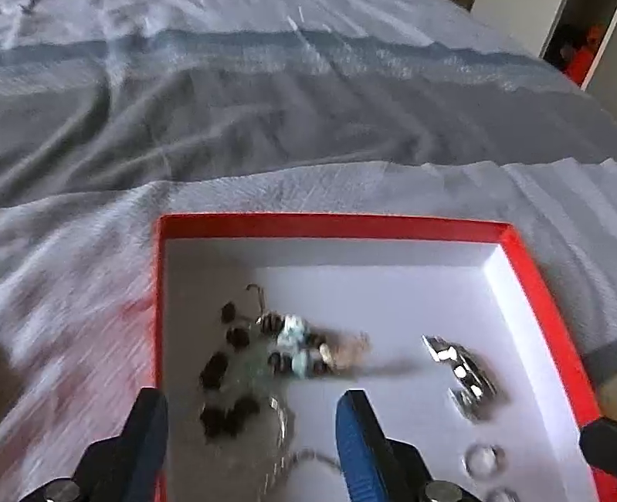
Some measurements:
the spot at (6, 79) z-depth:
34.5 centimeters.
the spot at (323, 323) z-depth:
24.3 centimeters.
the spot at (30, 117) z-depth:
31.1 centimeters.
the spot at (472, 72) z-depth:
54.5 centimeters.
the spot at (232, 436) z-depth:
19.2 centimeters.
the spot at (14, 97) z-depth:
32.6 centimeters.
